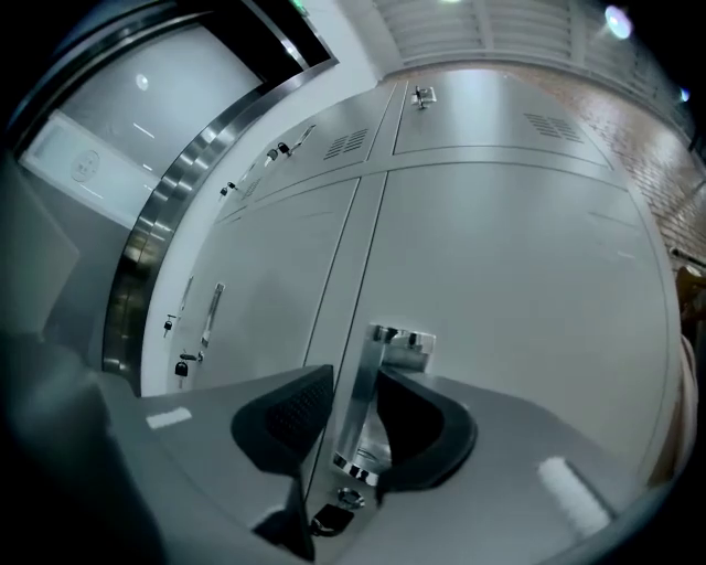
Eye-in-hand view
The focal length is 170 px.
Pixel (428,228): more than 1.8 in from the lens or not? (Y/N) Y
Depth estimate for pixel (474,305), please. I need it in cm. 8.3
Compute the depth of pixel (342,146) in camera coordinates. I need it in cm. 21.7
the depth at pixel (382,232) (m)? 0.128
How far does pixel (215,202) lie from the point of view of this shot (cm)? 45.3
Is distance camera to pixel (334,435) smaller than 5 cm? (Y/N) N
